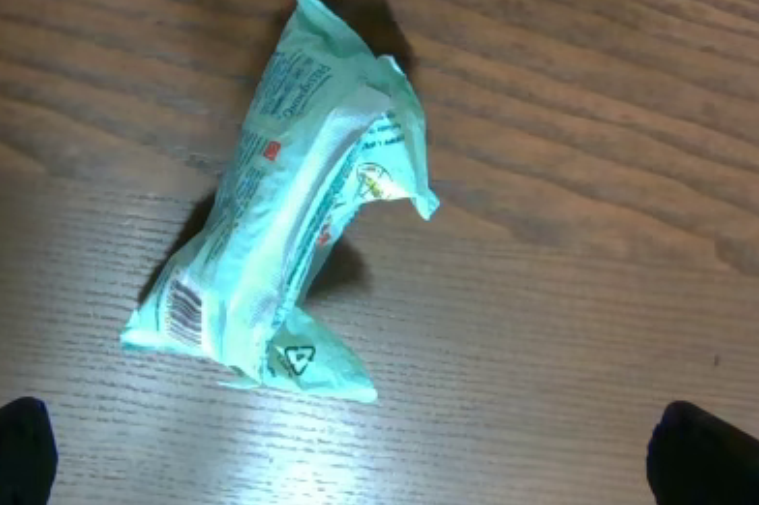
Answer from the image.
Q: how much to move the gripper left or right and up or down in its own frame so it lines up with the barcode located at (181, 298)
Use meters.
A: left 0.048m, down 0.030m
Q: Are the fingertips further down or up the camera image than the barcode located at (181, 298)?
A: down
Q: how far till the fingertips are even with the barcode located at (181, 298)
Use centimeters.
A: 8.3cm
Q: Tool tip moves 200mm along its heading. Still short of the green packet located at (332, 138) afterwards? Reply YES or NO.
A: NO
